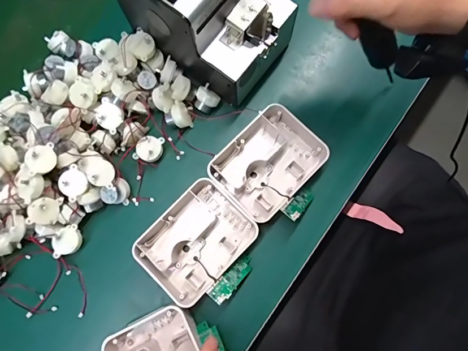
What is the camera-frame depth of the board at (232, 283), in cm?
40.0
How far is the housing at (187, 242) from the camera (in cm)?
41.2
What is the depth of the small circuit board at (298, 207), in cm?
40.8
